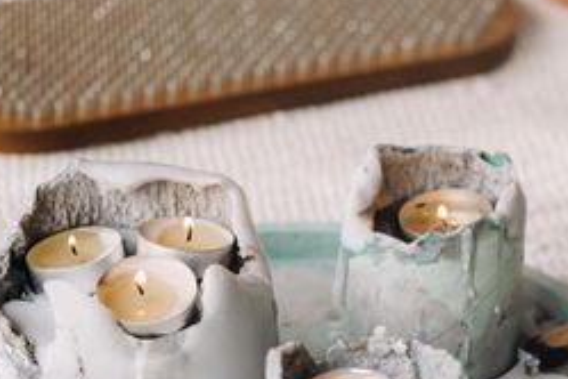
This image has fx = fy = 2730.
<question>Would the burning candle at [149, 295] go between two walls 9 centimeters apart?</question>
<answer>yes</answer>
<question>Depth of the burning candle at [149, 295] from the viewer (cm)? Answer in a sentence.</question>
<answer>The burning candle at [149, 295] appears at a camera distance of 107.5 centimeters.</answer>
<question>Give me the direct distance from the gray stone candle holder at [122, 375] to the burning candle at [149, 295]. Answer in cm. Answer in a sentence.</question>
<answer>Measured in 3D, the distance from the gray stone candle holder at [122, 375] to the burning candle at [149, 295] is 4.3 centimeters.</answer>
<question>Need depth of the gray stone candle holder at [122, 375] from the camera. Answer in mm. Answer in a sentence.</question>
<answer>The gray stone candle holder at [122, 375] has a depth from the camera of 1044 millimeters.</answer>
